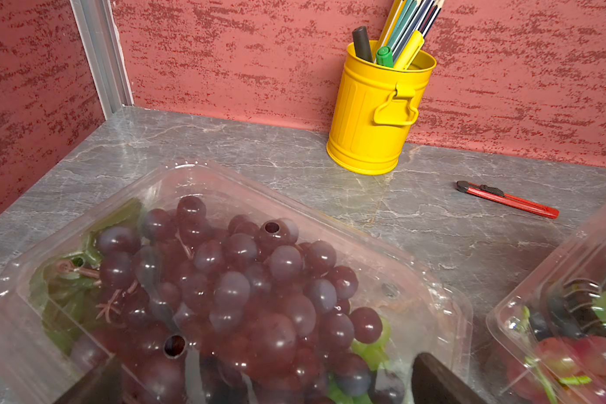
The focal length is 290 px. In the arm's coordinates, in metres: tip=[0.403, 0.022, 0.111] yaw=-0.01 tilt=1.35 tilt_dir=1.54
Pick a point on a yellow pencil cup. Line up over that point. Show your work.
Yellow pencil cup: at (378, 99)
Where the gripper would land: (262, 400)
Error right in the picture ≈ 0.116 m
Error up in the picture ≈ 0.249 m
Picture right, in the arm's axes = (cos(yaw), sin(yaw)) = (cos(-0.01), sin(-0.01)) = (1.000, -0.010)
Picture up, in the arm's axes = (-sin(yaw), cos(yaw)) = (0.010, 1.000)
Move = error right * picture right + error up * picture up = 0.116 * (1.000, -0.010) + 0.249 * (0.010, 1.000) = (0.118, 0.248) m
Target = tip + move = (0.403, 0.022) + (0.118, 0.248) = (0.521, 0.270) m
Distance to move = sqrt(0.118^2 + 0.248^2) = 0.275 m
Lined up already (within 0.02 m)? 0.275 >= 0.02, so no
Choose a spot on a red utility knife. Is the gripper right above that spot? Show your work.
Red utility knife: at (486, 191)
Where the gripper would land: (262, 400)
Error right in the picture ≈ 0.252 m
Error up in the picture ≈ 0.217 m
Picture right, in the arm's axes = (cos(yaw), sin(yaw)) = (cos(-0.01), sin(-0.01)) = (1.000, -0.010)
Picture up, in the arm's axes = (-sin(yaw), cos(yaw)) = (0.010, 1.000)
Move = error right * picture right + error up * picture up = 0.252 * (1.000, -0.010) + 0.217 * (0.010, 1.000) = (0.254, 0.214) m
Target = tip + move = (0.403, 0.022) + (0.254, 0.214) = (0.657, 0.236) m
Distance to move = sqrt(0.254^2 + 0.214^2) = 0.332 m
Lined up (within 0.02 m)? 0.332 >= 0.02, so no
